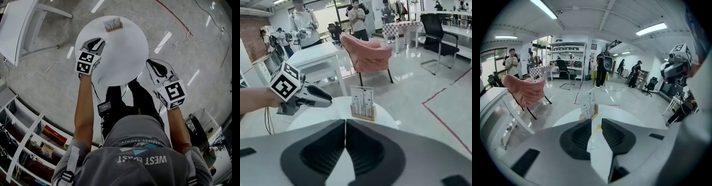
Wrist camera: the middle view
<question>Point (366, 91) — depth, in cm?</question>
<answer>Maybe 38 centimetres.</answer>
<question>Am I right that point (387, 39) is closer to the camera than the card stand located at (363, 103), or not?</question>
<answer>no</answer>
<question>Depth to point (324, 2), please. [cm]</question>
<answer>Approximately 342 centimetres.</answer>
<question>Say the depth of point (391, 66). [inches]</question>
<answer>Roughly 78 inches.</answer>
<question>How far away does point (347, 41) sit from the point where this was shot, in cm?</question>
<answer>Point (347, 41) sits about 116 centimetres away.</answer>
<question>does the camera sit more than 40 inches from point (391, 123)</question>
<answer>no</answer>
